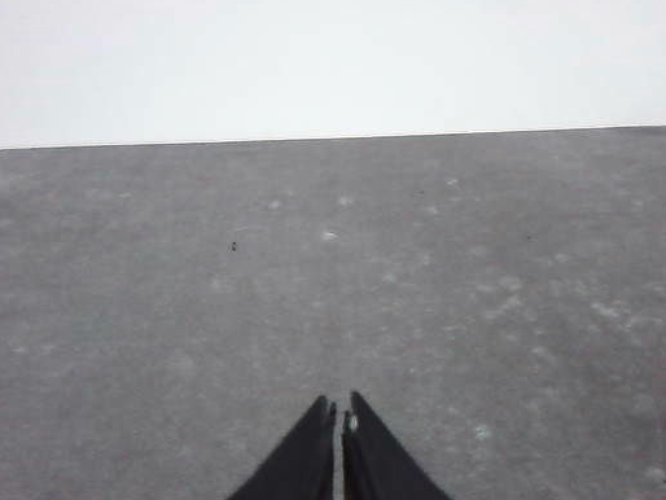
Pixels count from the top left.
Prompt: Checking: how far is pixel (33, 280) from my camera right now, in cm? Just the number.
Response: 43.5

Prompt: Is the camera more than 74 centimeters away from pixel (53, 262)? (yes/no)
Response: No

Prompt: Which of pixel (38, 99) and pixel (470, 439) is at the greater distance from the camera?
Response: pixel (38, 99)

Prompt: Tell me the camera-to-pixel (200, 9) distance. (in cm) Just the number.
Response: 65.2

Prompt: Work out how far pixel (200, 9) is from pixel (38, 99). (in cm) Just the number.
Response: 21.8

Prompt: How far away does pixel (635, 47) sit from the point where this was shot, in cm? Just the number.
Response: 69.1

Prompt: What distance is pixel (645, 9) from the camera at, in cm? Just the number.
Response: 67.1

